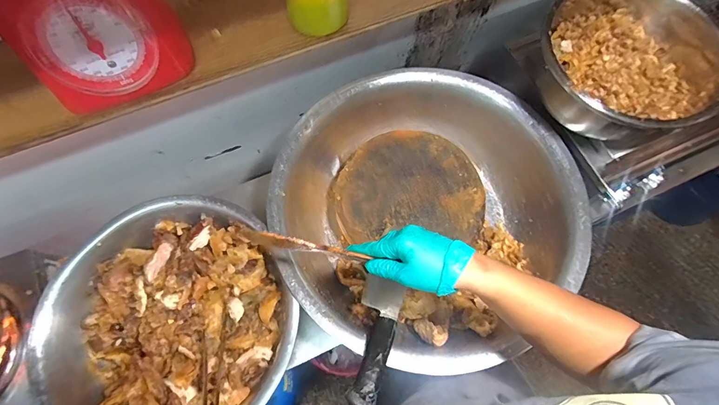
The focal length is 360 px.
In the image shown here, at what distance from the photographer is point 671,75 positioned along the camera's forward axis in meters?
0.620

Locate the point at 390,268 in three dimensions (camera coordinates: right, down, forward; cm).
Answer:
(3.9, 8.4, 46.1)

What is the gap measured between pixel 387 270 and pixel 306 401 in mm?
1167

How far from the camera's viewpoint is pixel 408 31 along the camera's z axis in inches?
32.95

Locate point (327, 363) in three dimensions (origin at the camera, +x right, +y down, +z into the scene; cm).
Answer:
(-9.6, 47.5, 107.1)

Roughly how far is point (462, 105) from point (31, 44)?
67.6 cm

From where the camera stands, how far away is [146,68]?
1.187 feet

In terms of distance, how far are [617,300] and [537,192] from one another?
1.156 meters

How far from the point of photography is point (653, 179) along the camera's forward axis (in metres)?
0.711

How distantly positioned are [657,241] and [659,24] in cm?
115.5

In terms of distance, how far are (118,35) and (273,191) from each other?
1.143 feet

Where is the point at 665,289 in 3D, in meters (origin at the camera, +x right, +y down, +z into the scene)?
(1.235, 0.352, 1.460)

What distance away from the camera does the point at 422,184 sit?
752mm

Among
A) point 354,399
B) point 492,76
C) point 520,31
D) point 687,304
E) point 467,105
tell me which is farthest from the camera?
point 687,304

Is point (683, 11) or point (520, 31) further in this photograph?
point (520, 31)

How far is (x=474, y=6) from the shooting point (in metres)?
0.866

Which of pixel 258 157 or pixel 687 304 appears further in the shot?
pixel 687 304

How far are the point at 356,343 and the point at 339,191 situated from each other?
0.976 ft

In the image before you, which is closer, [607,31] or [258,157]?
[607,31]

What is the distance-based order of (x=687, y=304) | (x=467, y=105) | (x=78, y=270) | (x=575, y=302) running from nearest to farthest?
(x=575, y=302) → (x=78, y=270) → (x=467, y=105) → (x=687, y=304)

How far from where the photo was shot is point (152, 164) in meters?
0.916

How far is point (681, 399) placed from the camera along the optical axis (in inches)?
10.58

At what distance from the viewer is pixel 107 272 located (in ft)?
2.106
